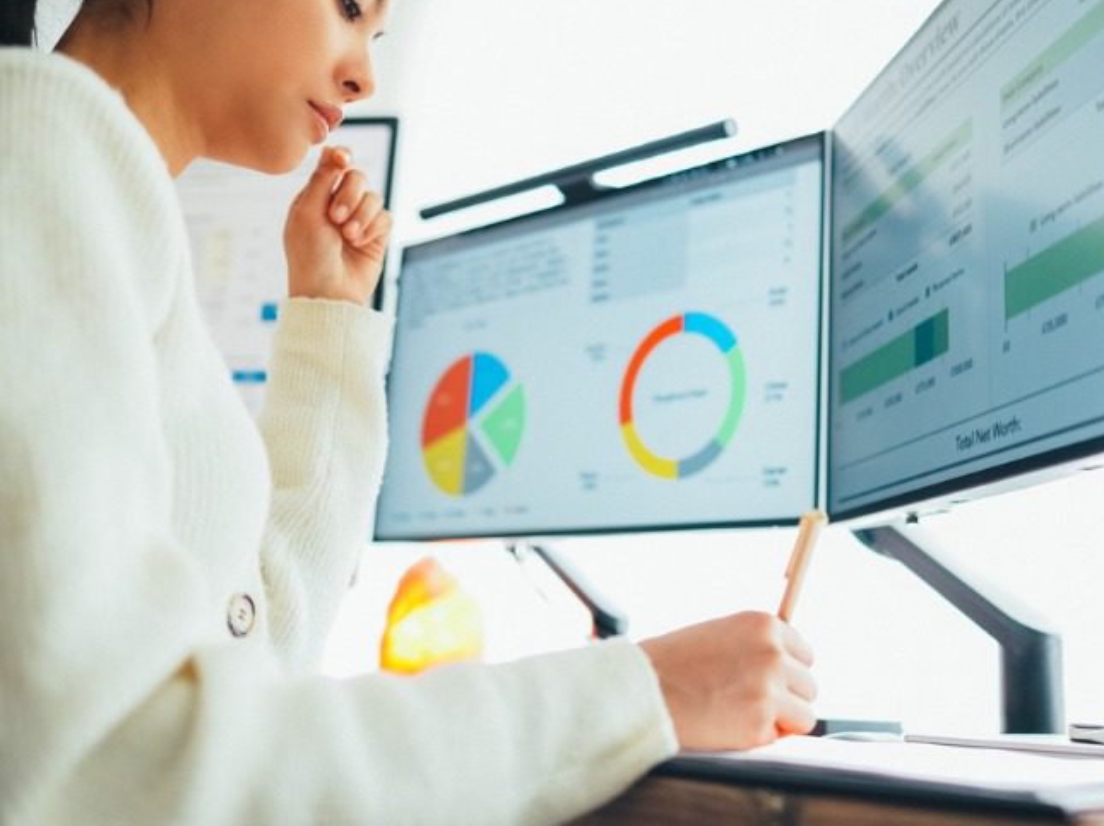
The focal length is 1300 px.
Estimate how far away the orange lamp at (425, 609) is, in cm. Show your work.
Opposite edges: (428, 557), (428, 670)
True size ≈ 13.0 cm
Size in the image = 670 - 557 = 113 px
Distance from the camera = focal length · true size / size in the image = 1300 · 13.0 / 113 = 149.6 cm
